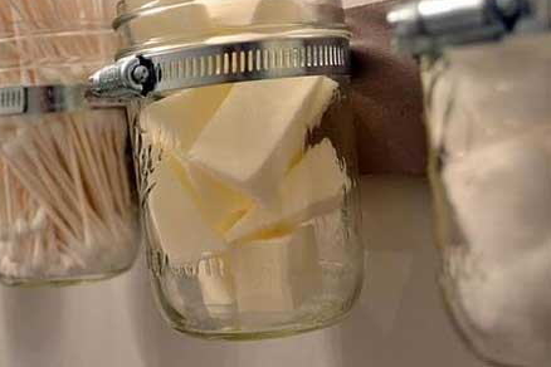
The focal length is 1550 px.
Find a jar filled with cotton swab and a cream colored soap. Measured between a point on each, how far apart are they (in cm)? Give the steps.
Jar filled with cotton swab: pixel (43, 113), depth ≈ 66.4 cm
Cream colored soap: pixel (261, 132), depth ≈ 55.9 cm
Difference in the image plane ≈ 9.0 cm
Depth difference = 66.4 - 55.9 = 10.5 cm
Total distance = sqrt(difference in the image plane^2 + depth difference^2) = sqrt(9.0^2 + 10.5^2) = 13.8 cm
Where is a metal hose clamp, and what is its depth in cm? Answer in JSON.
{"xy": [222, 64], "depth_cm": 56.1}
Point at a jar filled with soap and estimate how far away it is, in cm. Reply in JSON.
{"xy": [242, 150], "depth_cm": 56.0}
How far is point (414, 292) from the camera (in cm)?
59.4
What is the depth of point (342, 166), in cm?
58.3
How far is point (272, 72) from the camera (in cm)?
56.1
